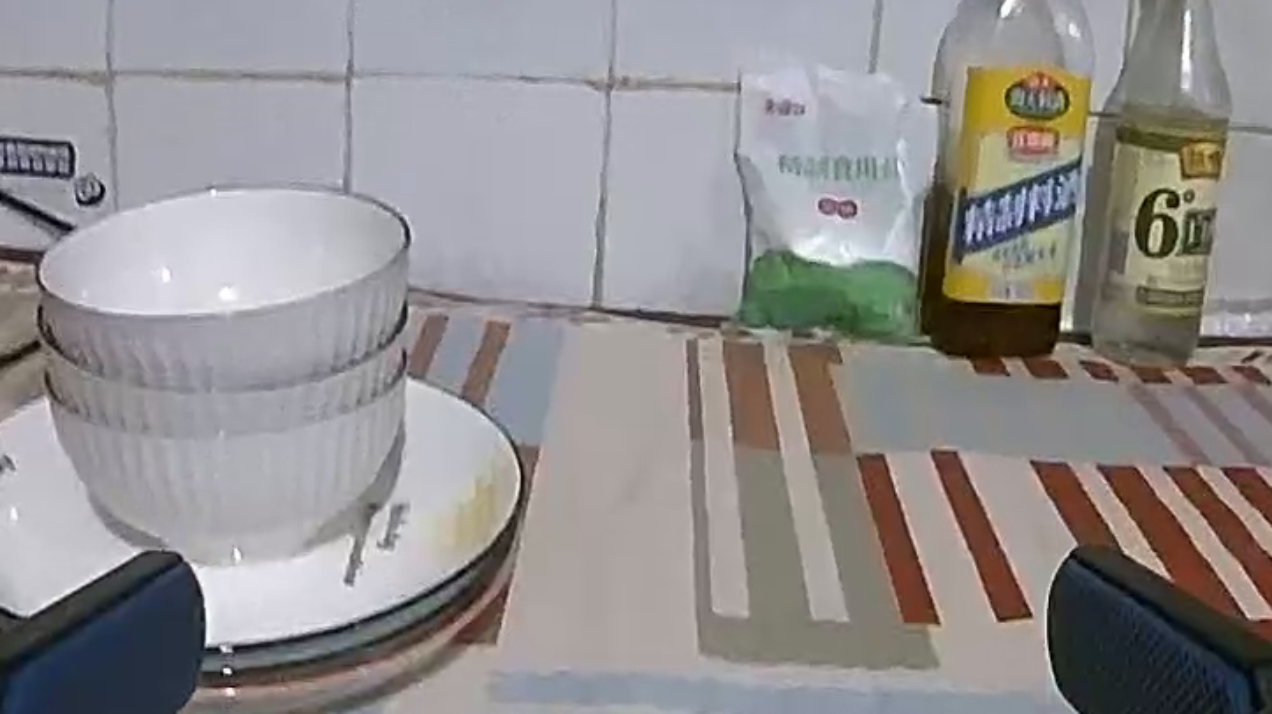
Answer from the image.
Input: which direction does the white ribbed bowl seen at (264, 257) need to be dragged to reach the yellow label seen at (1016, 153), right or left?
Output: right
Input: Compared with the white ribbed bowl seen at (264, 257), is the yellow label closer to the camera or farther from it?
Output: farther
